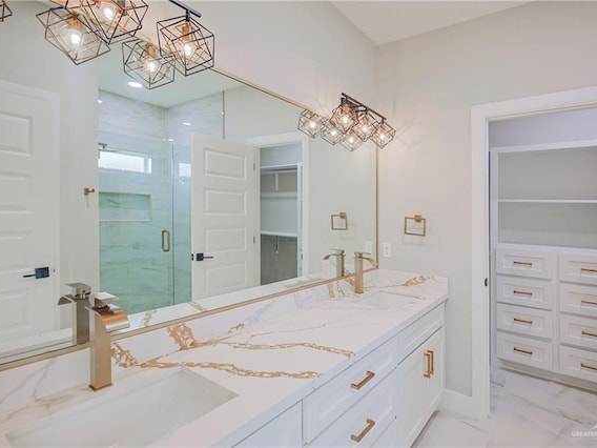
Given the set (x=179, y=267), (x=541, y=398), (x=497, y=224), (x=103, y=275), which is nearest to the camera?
(x=103, y=275)

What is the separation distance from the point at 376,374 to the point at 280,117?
4.53 ft

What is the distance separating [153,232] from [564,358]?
320cm

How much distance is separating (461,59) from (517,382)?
255cm

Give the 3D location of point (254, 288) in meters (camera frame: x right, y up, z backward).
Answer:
(-0.22, -0.33, -1.77)

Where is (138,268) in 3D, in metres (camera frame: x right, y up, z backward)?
(-0.59, -0.16, -1.26)

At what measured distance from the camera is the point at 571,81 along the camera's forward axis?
6.51 ft

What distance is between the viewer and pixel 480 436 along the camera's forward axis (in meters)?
2.11

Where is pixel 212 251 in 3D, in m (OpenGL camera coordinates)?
(-0.40, -0.13, -1.61)

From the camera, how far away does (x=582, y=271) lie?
269 cm

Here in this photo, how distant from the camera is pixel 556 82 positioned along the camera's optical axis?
2026 millimetres

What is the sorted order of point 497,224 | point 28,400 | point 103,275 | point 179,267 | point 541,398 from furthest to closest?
point 497,224
point 541,398
point 179,267
point 103,275
point 28,400

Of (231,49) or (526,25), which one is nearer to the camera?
(231,49)

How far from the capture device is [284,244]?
201 centimetres

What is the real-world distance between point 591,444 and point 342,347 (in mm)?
1920

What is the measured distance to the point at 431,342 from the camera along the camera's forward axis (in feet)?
6.93

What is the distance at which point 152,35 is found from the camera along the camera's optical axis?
1.26m

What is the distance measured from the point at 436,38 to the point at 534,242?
2032 millimetres

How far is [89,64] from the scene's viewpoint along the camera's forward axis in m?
1.10

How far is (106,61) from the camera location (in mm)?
1153

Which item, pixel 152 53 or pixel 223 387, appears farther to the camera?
pixel 152 53

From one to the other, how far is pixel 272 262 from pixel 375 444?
0.97 metres

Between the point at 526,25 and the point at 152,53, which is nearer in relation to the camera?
the point at 152,53
